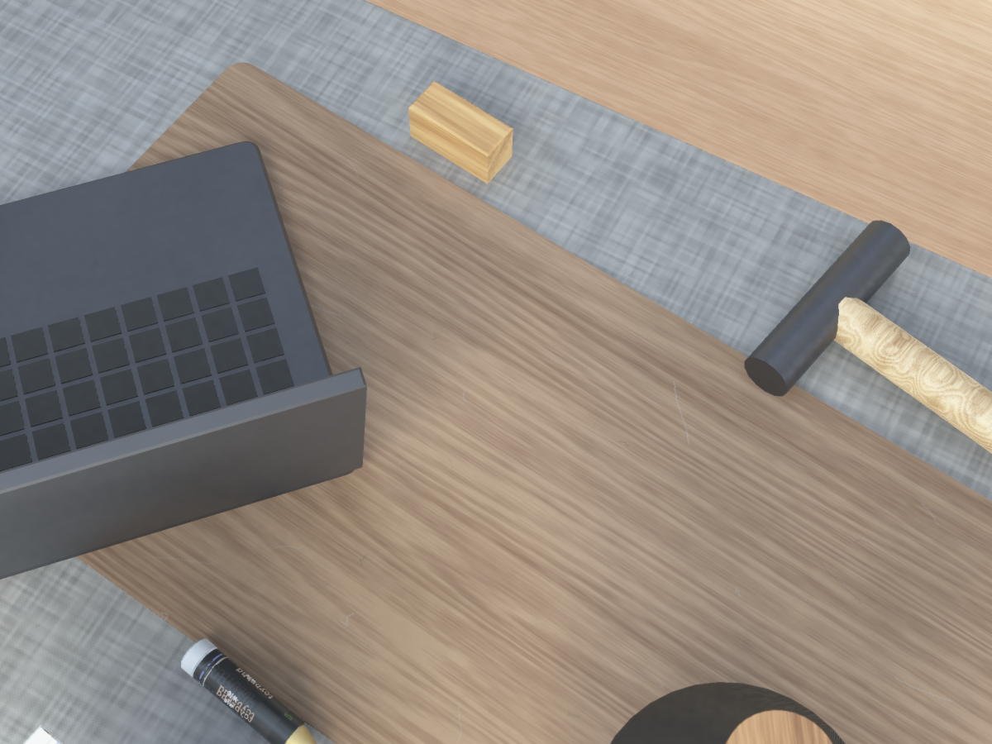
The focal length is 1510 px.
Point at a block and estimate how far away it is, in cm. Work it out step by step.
Position in the image: (460, 131)
Edges: (413, 102), (508, 161)
Apparent span = √((508 − 413)² + (161 − 102)²) = 112 px
Actual span ≈ 6.1 cm
Depth = focal length × actual span / apparent span = 1510 × 6.1 / 112 = 82.2 cm
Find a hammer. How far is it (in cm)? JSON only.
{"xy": [869, 337], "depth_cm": 76.7}
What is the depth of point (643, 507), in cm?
74.9
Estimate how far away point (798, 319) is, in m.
0.77
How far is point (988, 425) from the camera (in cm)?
74.7
